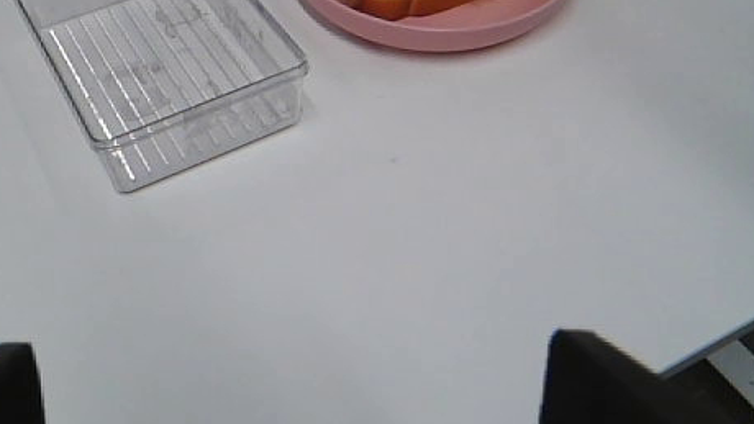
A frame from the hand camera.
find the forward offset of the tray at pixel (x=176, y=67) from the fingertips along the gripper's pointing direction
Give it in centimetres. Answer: 43.0 centimetres
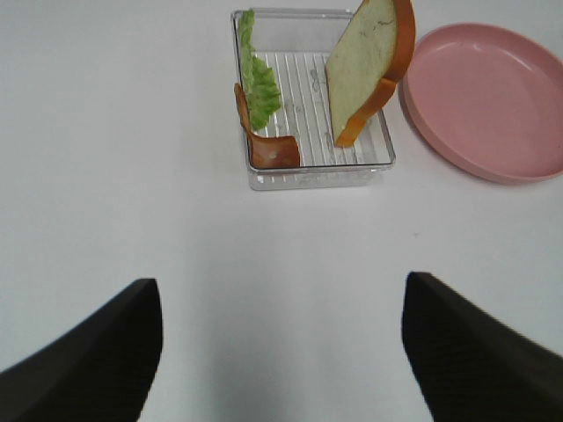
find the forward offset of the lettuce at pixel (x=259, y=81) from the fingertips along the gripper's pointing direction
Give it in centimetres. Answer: 37.0 centimetres
